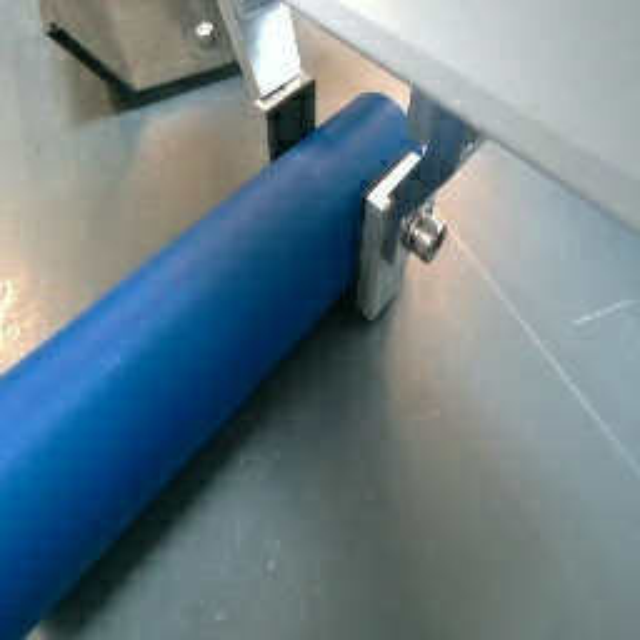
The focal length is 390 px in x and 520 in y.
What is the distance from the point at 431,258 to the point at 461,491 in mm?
54

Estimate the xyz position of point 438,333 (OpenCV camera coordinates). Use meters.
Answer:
(0.045, 0.004, 0.139)

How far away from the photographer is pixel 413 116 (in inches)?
4.46

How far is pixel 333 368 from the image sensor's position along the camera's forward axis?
132 millimetres

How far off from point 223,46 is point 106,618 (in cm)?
21.4

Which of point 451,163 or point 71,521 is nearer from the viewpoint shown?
point 71,521

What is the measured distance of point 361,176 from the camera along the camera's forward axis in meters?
0.13

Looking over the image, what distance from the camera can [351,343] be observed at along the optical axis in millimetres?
137

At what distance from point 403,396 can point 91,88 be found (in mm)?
208

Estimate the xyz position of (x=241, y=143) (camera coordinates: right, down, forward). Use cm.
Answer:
(-3.5, -6.5, 19.0)

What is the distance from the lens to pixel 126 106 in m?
0.20

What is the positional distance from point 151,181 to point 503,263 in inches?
6.09

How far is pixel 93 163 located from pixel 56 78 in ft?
0.23

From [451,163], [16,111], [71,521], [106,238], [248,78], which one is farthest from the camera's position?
[16,111]

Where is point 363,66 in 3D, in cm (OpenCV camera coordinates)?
(3.0, -11.1, 22.6)

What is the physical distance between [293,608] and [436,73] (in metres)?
0.10

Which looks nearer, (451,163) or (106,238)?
(451,163)

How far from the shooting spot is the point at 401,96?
21.1 cm

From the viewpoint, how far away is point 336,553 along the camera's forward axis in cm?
10.5

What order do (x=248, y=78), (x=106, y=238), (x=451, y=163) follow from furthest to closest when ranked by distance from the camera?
(x=106, y=238), (x=248, y=78), (x=451, y=163)

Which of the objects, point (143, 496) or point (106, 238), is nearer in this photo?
point (143, 496)

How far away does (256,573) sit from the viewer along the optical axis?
0.337 feet

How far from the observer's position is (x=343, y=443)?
12.0 centimetres
